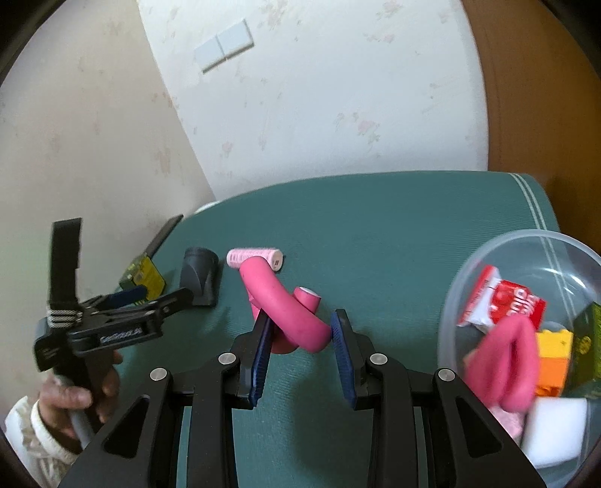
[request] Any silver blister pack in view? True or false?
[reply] False
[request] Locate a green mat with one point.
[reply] column 375, row 232
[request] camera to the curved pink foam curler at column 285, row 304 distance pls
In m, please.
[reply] 0.107 metres
